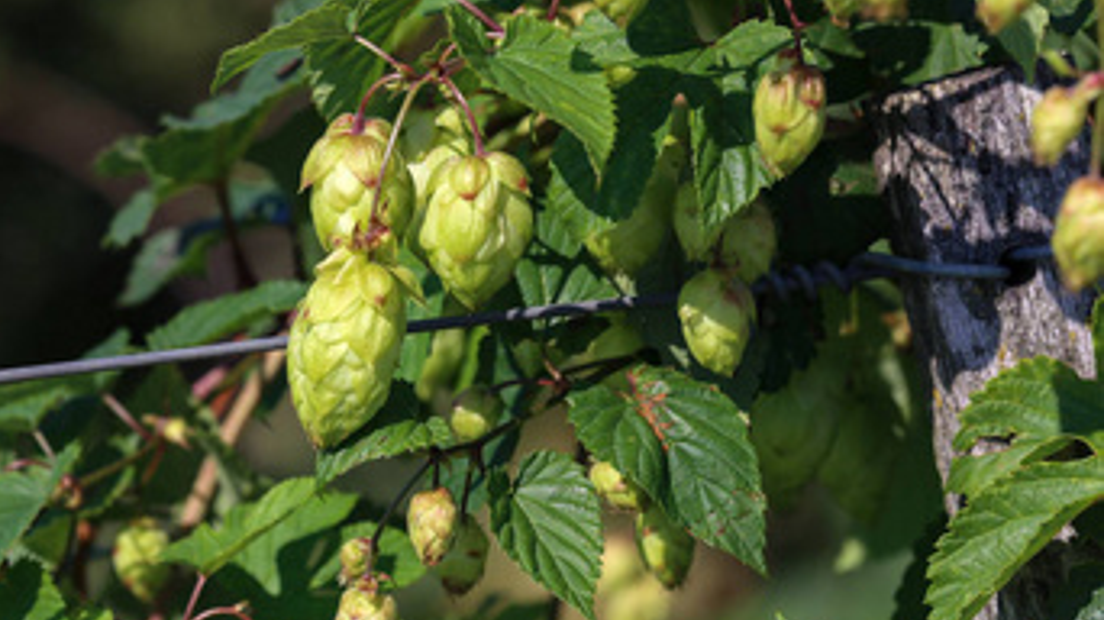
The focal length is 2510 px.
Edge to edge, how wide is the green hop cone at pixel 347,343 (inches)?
0.9
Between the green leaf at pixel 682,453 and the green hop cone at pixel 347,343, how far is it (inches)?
3.4
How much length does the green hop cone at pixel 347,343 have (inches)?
1.6
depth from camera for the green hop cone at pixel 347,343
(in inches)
20.1
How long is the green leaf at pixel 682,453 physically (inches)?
2.0
